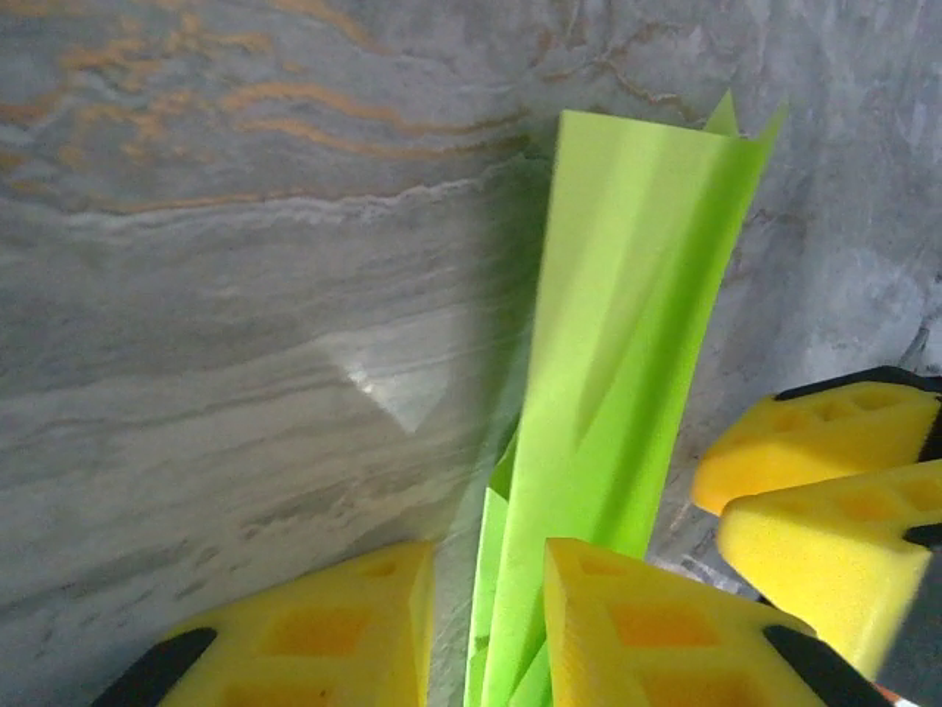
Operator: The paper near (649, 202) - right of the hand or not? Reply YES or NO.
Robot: YES
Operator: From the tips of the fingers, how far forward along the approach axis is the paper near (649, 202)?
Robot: 35 millimeters
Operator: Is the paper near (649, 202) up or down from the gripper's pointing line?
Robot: up
